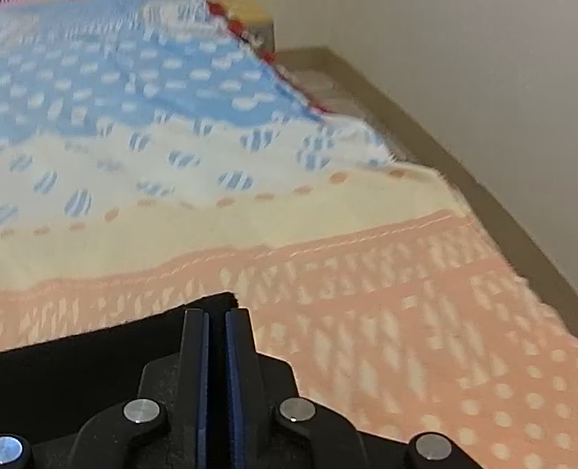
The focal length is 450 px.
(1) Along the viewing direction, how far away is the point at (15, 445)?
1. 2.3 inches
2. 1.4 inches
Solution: 1.
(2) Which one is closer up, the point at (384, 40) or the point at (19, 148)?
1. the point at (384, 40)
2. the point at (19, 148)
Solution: 2.
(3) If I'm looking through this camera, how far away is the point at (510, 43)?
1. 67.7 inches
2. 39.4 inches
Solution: 2.
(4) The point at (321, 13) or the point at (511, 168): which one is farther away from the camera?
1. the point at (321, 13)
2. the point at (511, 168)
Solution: 1.
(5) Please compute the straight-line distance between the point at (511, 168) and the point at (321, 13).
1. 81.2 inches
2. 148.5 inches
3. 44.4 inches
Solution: 3.
